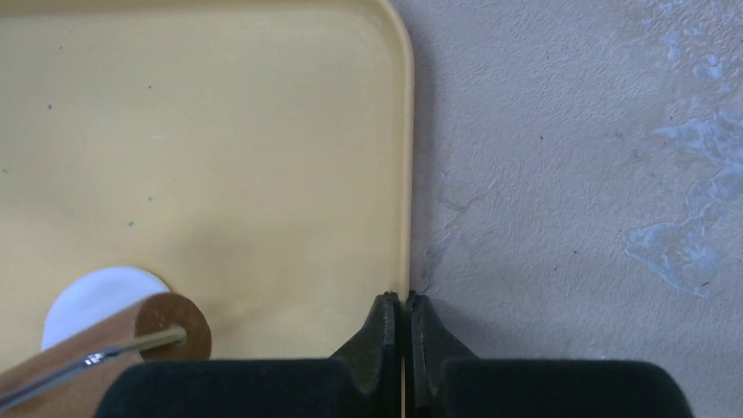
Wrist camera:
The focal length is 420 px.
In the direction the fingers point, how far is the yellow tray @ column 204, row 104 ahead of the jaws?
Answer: 6.2 cm
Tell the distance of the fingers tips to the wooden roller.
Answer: 10.9 cm
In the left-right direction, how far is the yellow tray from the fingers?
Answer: 7.9 cm to the left
